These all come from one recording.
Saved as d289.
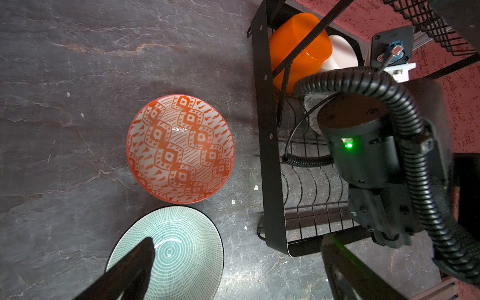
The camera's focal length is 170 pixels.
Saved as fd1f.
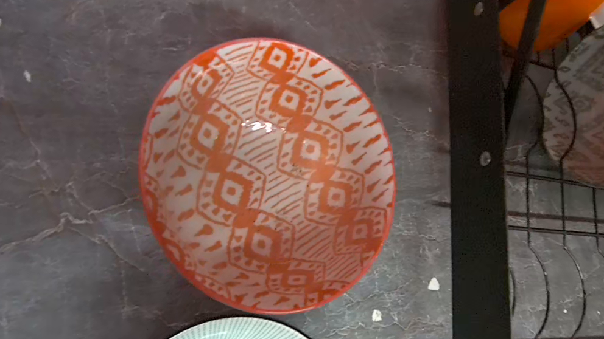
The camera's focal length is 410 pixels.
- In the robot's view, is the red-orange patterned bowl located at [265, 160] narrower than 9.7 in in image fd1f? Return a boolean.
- true
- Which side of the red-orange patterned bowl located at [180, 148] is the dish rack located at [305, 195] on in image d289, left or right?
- right
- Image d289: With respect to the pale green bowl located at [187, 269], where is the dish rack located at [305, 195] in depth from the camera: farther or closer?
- farther
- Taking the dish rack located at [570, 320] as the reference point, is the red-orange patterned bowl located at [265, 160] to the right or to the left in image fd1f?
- left
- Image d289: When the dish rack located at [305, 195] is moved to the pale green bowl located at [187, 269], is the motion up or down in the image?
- down
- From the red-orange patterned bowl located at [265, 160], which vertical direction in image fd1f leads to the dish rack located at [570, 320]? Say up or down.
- down
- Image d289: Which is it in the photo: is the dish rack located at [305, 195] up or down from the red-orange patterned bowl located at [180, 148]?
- down
